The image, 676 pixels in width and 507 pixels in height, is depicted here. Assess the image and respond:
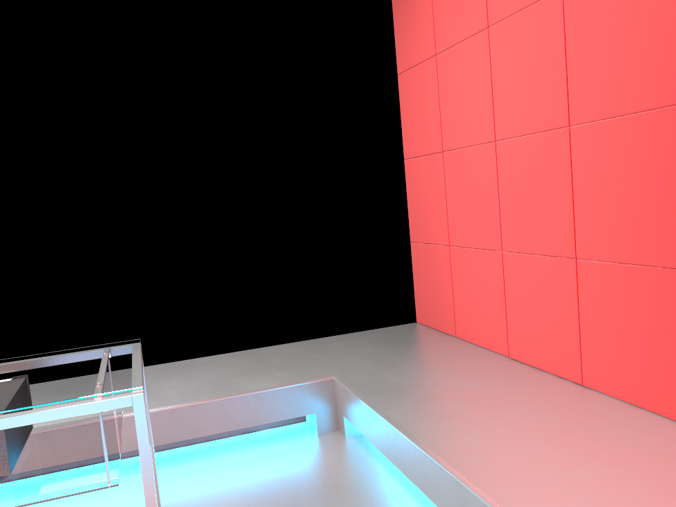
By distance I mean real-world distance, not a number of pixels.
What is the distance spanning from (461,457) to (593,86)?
1347 mm

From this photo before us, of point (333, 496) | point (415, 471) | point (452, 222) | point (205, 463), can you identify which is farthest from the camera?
point (452, 222)

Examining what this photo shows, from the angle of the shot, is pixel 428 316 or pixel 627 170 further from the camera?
pixel 428 316

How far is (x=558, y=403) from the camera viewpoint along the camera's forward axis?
223cm

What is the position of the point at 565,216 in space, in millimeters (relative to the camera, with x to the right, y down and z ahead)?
(881, -142, 2368)

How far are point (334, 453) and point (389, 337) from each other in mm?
1024

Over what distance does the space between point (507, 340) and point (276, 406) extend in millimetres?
1104

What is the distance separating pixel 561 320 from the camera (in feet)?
8.09

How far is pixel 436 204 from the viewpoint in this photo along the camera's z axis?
11.1ft

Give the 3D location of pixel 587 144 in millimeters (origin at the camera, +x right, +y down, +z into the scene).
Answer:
(901, -393, 2214)

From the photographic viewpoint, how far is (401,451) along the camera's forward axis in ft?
6.90

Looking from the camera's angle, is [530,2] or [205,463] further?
[205,463]

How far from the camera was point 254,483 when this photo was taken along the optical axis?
7.77 feet

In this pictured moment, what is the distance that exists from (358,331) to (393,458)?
1.53m

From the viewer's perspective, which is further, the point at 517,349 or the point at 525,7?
the point at 517,349

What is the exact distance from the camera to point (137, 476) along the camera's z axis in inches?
99.5

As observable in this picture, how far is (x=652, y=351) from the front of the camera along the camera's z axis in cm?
203

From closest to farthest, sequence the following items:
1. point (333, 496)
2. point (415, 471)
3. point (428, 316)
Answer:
1. point (415, 471)
2. point (333, 496)
3. point (428, 316)

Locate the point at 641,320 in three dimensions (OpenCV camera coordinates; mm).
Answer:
(1023, 225, 2061)

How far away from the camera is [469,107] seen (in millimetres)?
2943

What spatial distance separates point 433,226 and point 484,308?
0.63 m

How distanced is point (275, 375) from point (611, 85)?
1875 millimetres

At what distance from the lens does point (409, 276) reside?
3765 mm
